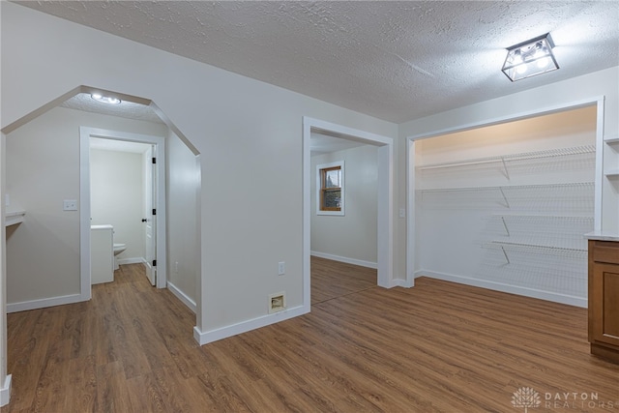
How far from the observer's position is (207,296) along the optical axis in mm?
2363

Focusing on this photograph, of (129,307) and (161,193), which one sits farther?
(161,193)

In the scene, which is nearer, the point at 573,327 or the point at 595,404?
the point at 595,404

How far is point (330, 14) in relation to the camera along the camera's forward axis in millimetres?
1737

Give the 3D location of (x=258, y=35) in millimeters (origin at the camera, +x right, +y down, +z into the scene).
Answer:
(-351, -1184, 1943)

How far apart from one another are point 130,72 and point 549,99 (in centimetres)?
382

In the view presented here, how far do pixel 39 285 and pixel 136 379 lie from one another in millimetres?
2316

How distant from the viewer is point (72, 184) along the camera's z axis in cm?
335

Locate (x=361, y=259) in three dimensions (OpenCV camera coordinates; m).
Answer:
(1.02, 1.04, 5.52)

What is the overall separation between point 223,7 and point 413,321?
301 centimetres

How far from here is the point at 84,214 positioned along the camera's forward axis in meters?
3.40

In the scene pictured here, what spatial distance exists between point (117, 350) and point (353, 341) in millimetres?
1916

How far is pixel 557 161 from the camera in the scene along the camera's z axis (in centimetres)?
334

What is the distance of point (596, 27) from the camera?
6.24ft

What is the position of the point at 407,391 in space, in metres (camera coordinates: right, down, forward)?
(0.61, 1.15, 1.74)

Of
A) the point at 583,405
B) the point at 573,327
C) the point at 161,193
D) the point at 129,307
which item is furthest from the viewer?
the point at 161,193

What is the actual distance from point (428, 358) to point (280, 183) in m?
1.96

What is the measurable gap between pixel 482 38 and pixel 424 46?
15.2 inches

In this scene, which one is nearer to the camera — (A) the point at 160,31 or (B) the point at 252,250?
(A) the point at 160,31

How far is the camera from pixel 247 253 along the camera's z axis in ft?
8.52

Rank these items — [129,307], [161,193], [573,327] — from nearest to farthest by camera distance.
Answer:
[573,327] < [129,307] < [161,193]

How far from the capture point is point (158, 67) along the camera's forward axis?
214 centimetres

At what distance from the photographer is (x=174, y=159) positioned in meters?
3.71
